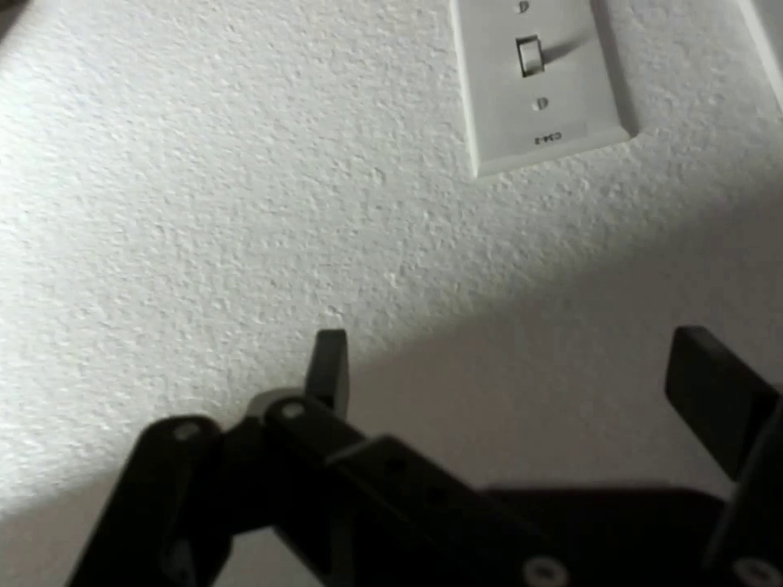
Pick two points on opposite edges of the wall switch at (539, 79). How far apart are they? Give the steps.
Physical size: about 7.6 cm
Edges: (462, 89), (623, 69)
Apparent size = sqrt((623 - 462)^2 + (89 - 69)^2) = 162 px
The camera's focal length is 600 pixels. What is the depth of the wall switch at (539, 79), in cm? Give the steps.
Depth = focal length * physical size / apparent size = 600 * 7.6 / 162 = 28.1 cm
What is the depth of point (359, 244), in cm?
29.3
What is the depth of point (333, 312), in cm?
28.4
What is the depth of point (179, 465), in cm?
9.7
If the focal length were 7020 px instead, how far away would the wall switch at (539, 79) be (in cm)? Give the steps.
Depth = focal length * physical size / apparent size = 7020 * 7.6 / 162 = 329.3 cm
